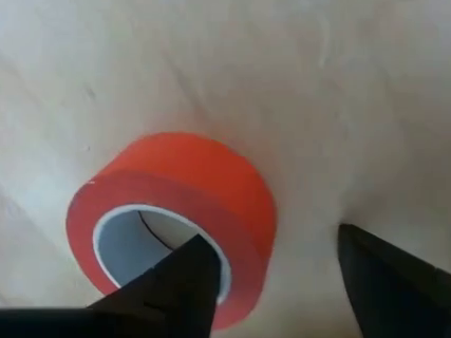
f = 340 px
1. In the image, to point at the red tape at 175,216, up or down for the end effector? Tell me briefly.
I'd say up.
2. How far sideways must you move the gripper to be aligned with the red tape at 175,216 in metres? Tell me briefly.
Roughly 0.027 m left for the red tape at 175,216.
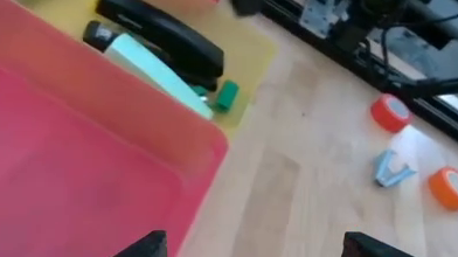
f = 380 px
3. In the image, to point at the black stapler, up or down for the end effector? Tell me briefly.
I'd say up.
4. How far sideways must you move the gripper to be aligned with the black stapler in metres? Tell me briefly.
Roughly 0.069 m left for the black stapler.
